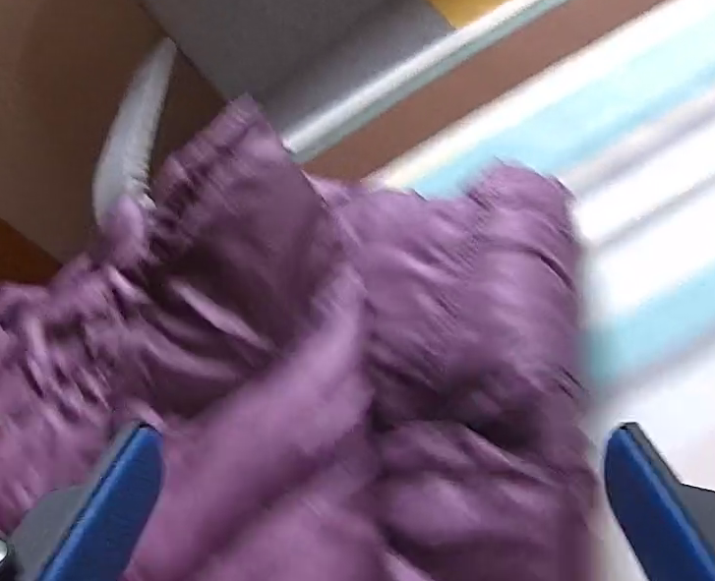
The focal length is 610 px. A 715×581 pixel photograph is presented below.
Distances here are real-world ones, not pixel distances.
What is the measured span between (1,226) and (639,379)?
1.808 m

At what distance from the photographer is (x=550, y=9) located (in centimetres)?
26.2

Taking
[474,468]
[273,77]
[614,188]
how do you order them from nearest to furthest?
[474,468]
[614,188]
[273,77]

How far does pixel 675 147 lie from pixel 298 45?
0.813m

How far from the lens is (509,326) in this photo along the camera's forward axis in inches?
5.66

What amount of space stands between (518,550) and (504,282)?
0.068 m

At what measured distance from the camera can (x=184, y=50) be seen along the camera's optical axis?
907 millimetres

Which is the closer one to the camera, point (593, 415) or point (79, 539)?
point (79, 539)

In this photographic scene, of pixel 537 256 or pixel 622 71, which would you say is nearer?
pixel 537 256

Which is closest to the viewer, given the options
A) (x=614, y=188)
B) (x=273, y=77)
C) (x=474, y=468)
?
(x=474, y=468)

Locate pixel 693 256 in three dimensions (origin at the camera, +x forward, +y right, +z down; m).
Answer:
(0.160, 0.099, -0.010)

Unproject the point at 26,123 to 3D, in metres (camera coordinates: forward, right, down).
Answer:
(1.347, -0.850, -0.416)

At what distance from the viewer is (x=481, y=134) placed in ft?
0.804

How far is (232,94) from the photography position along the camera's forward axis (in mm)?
949

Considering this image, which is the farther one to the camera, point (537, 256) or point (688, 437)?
point (537, 256)

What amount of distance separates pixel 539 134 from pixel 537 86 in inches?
1.18

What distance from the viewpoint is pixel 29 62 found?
4.029ft

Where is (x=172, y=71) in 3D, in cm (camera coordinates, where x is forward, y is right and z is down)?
(92.6, -30.8, -35.8)

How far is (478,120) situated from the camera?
0.825 ft

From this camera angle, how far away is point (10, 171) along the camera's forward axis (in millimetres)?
1450

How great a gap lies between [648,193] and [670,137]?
0.084 feet

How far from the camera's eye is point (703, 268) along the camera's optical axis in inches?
6.14

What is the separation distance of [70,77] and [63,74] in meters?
0.019
